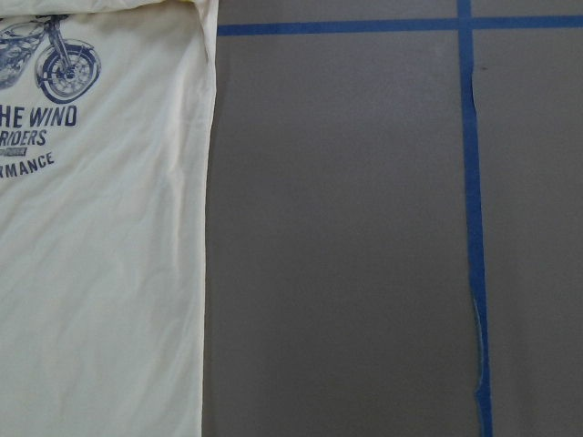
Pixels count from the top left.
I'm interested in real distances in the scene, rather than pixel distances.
**How far do you reckon pixel 317,232 is from pixel 241,299?**
6.7 cm.

**What distance separates pixel 332,226 from the camera?**
28.4 cm.

**So how far is pixel 237,391 from pixel 317,158?**
16.3 cm.

**I'd like the distance from the camera to pixel 237,391.**
26.4 cm.

